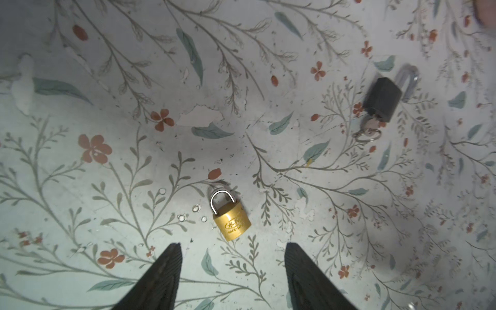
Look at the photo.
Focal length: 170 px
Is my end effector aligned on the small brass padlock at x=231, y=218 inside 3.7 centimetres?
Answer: yes
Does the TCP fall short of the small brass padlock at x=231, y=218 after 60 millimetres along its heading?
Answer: no
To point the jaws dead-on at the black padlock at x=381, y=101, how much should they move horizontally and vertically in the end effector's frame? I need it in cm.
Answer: The gripper should go 13.9 centimetres right and 5.7 centimetres up.
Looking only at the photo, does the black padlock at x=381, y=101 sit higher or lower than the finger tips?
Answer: In the photo, the black padlock at x=381, y=101 appears higher than the finger tips.
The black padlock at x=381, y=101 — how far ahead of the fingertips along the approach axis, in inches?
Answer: Still 3.9 inches.
